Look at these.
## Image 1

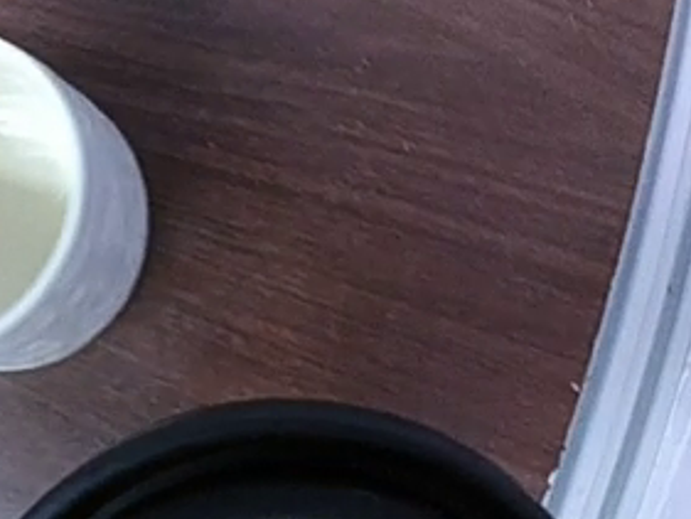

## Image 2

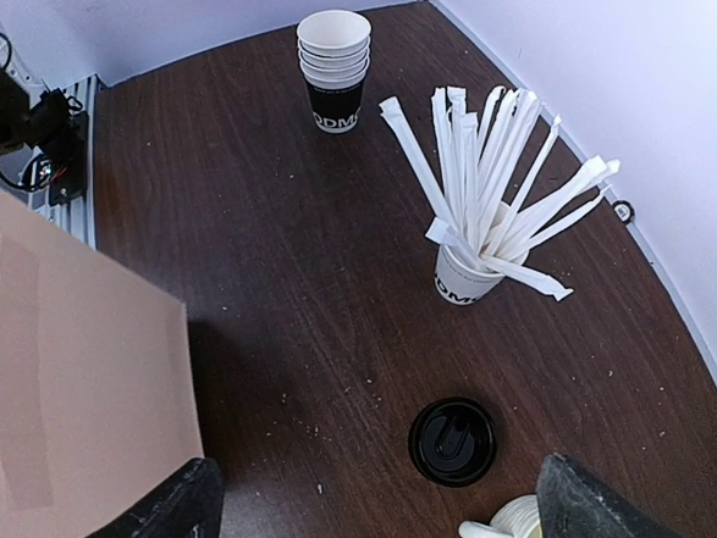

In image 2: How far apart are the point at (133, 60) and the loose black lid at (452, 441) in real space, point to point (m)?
~0.840 metres
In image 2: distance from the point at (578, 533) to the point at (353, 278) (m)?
~0.410 metres
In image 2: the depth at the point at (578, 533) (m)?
~0.072 metres
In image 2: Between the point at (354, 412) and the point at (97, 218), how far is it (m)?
~0.437 metres
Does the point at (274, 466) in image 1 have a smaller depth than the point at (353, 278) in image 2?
Yes
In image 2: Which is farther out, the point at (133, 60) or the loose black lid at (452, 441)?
The point at (133, 60)
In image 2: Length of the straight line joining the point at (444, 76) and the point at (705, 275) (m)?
~0.513 metres
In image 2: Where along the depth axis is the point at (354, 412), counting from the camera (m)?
~0.410 metres
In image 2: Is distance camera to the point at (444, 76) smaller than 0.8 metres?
Yes
